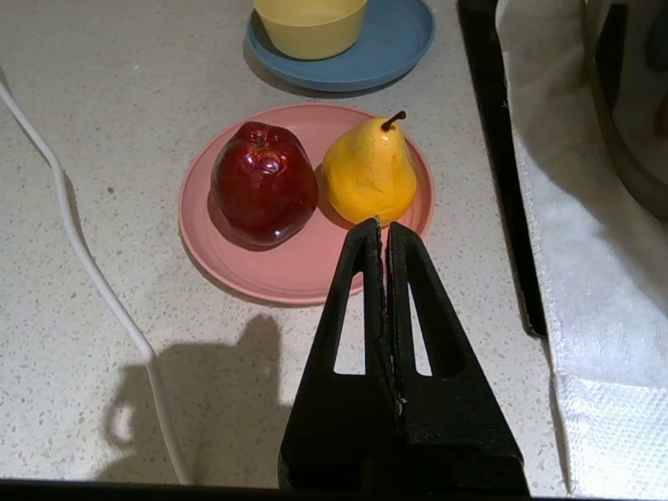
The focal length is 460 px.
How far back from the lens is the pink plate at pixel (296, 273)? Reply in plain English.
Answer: The distance between the lens and the pink plate at pixel (296, 273) is 0.335 meters.
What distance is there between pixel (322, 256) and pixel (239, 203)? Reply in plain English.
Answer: The vector from pixel (322, 256) to pixel (239, 203) has a length of 0.075 meters.
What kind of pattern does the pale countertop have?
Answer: Small speckles
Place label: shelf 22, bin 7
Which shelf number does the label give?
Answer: Shelf 22
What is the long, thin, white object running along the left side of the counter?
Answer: A cable
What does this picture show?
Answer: A black gripper reaches towards a pink plate holding a red apple and a yellow pear on a speckled counter, with a yellow bowl on a blue plate behind it.
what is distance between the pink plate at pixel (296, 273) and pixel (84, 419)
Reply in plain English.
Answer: A straight line from the pink plate at pixel (296, 273) to pixel (84, 419) would be 0.167 meters long.
